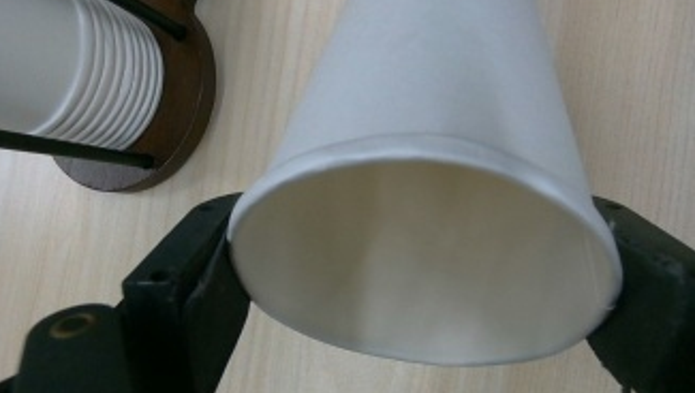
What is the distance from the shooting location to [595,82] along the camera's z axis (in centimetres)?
17.2

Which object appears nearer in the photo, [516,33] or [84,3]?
[516,33]

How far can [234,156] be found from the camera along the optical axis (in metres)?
0.224

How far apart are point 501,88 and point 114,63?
0.185 m

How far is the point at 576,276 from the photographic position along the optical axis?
0.070 meters

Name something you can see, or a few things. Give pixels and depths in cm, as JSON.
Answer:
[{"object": "stacked cups", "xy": [13, 50], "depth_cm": 16.6}]

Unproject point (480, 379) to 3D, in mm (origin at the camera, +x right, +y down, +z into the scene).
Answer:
(52, 71, 180)

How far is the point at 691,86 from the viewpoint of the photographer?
0.161 m

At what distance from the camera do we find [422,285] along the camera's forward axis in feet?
0.296

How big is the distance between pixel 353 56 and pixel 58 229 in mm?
249

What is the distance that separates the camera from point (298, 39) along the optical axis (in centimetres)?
21.6

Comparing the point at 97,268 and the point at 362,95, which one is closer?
the point at 362,95

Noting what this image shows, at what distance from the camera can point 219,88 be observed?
0.230m

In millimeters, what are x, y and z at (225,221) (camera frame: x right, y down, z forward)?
(-21, 4, 81)

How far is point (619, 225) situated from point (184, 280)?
66 mm

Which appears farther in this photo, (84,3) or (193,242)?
(84,3)

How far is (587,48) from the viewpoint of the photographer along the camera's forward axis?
6.83 inches

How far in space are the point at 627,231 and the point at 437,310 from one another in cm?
3.7
